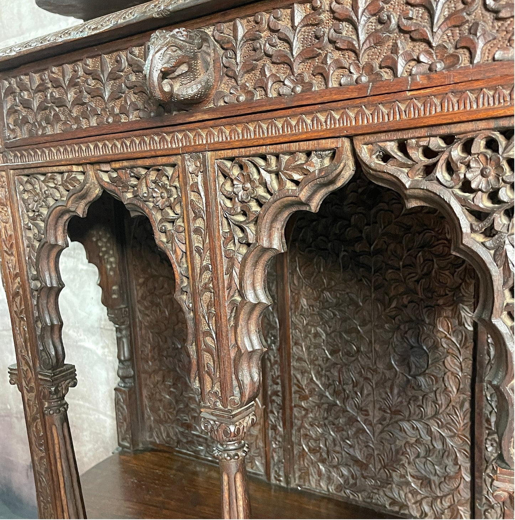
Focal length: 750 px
- If I'm looking through this camera, how far away is the cusped arch at 274,244, in centimetres? Say it as you would aloud.
- Fifty-eight centimetres.
- distance from camera to the carved bracket at 263,231, in centimetres? Say it as you would aloud.
- Fifty-eight centimetres.
- Report the depth difference of the turned column shaft at 125,381 with respect to pixel 30,291. Use centimetres. Say it as you would aloud.
- Twenty-five centimetres.
- Compute the depth of pixel 453,293 in camera coordinates. Use centimetres. Say it as you would aloud.
- Seventy-five centimetres.
